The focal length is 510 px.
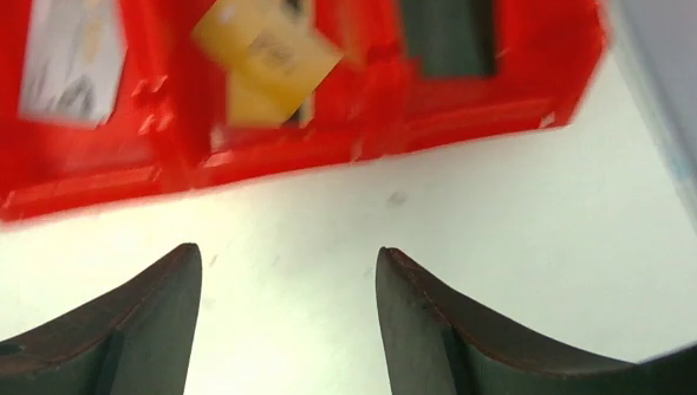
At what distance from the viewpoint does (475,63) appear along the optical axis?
0.345 m

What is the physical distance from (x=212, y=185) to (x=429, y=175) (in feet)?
0.483

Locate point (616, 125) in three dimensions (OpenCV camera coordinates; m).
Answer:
(0.183, -0.049, 0.370)

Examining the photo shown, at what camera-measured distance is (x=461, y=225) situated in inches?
14.30

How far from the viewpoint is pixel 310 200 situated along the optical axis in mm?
350

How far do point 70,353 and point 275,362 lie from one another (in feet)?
1.000

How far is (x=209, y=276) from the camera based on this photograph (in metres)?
0.346

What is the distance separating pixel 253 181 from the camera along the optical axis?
1.129 ft

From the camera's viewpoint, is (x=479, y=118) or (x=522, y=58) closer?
(x=479, y=118)

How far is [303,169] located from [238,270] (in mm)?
88

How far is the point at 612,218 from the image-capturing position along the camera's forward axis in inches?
14.78

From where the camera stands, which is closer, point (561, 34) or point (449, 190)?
point (561, 34)

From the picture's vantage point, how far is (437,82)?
340 millimetres

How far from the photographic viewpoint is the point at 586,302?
37.8cm

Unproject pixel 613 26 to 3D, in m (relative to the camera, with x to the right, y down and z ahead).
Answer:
(0.180, -0.117, 0.365)

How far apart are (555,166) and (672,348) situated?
0.157 m

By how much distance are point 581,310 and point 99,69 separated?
14.45 inches

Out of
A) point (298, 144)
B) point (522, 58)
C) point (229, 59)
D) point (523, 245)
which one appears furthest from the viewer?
point (523, 245)

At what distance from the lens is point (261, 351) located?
0.354 meters

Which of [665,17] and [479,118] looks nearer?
[479,118]

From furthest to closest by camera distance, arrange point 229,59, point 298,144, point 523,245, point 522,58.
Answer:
1. point 523,245
2. point 522,58
3. point 229,59
4. point 298,144

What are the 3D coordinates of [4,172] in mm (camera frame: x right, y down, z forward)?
(-206, -15, 286)

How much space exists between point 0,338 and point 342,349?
23.8 centimetres
